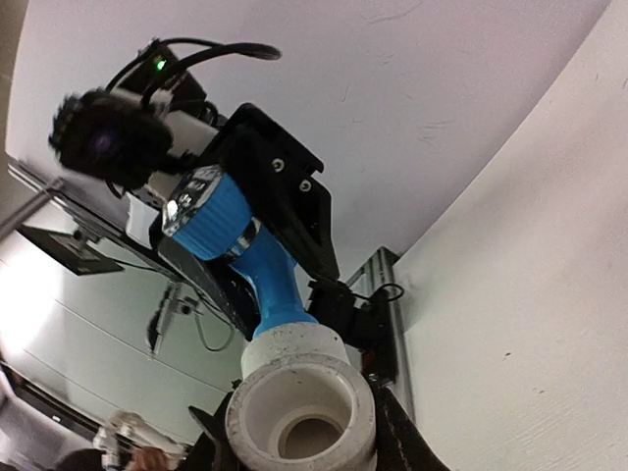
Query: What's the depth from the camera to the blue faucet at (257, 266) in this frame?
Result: roughly 0.140 m
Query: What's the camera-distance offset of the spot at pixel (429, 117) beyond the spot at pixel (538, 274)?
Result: roughly 0.188 m
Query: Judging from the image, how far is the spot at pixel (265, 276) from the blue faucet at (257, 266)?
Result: roughly 0.006 m
